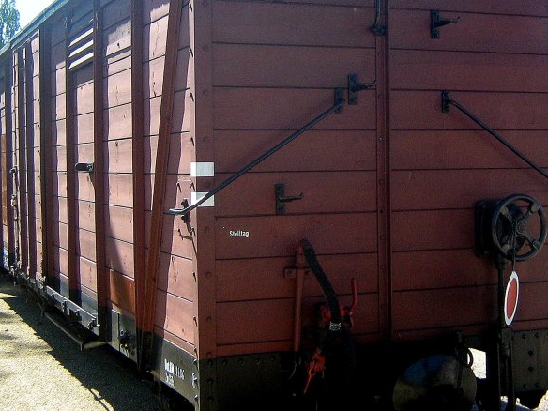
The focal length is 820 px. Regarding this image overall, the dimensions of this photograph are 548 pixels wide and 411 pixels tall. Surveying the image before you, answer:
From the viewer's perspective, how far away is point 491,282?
172 inches

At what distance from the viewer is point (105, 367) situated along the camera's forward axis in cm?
714

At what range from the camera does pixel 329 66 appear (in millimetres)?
4027

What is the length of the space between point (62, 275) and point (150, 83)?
2744mm

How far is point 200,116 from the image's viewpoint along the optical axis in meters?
3.79

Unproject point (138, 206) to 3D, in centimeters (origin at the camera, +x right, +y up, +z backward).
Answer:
(-76, -1, -465)

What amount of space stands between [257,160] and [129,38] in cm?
144

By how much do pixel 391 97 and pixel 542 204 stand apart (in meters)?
1.07

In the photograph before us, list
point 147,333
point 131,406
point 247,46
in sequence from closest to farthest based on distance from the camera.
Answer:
point 247,46
point 147,333
point 131,406

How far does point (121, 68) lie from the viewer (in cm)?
495

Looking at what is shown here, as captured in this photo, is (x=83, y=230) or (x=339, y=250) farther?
(x=83, y=230)

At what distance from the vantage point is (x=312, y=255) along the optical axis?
3.91 m

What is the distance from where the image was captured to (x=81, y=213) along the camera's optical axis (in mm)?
6077

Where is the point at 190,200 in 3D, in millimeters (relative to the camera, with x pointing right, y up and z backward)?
(-395, 25, -3879)

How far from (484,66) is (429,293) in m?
1.24

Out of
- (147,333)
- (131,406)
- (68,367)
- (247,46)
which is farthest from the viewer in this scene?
(68,367)

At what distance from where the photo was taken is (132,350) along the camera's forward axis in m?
4.89

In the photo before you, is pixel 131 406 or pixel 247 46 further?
pixel 131 406

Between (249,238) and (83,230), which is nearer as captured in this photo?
(249,238)

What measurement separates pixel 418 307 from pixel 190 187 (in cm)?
133

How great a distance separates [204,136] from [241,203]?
1.20ft

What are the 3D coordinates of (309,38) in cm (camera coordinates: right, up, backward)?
(17, 81, -398)

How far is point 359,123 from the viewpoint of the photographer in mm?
4095
